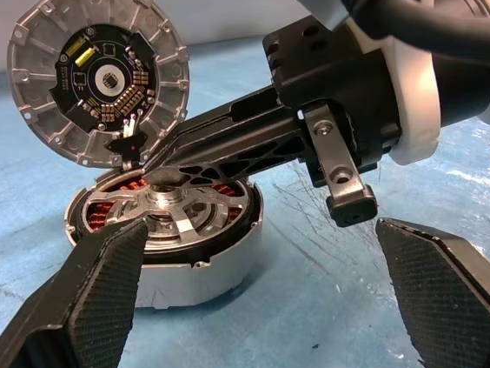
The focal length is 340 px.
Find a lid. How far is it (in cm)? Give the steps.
Pixel: (98, 57)
Edge pixels: (9, 79), (188, 79)
Apparent size = 188 − 9 = 179 px
Real size ≈ 9.0 cm
Distance = focal length × real size / apparent size = 340 × 9.0 / 179 = 17.1 cm
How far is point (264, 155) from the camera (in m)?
0.139
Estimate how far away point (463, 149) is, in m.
0.305
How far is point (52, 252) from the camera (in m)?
0.188
